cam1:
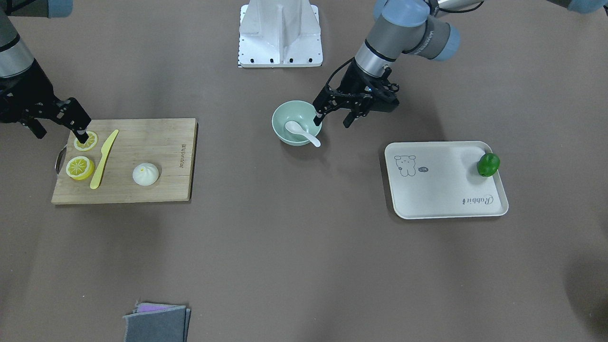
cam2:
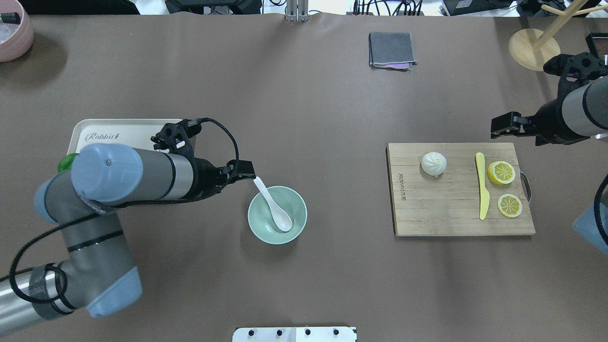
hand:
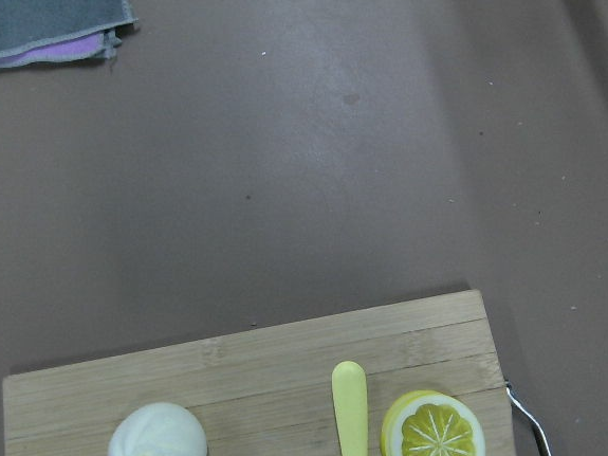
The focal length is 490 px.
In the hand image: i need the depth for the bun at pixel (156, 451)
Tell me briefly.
11.0 inches.
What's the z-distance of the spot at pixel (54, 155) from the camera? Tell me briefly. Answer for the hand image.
About 15.2 inches.
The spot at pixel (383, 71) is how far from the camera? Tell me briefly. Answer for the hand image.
Approximately 15.4 inches.
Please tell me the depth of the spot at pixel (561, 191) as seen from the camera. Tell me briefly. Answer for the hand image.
Maybe 14.2 inches.
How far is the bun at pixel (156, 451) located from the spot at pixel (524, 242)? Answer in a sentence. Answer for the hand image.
It's about 11.0 inches.
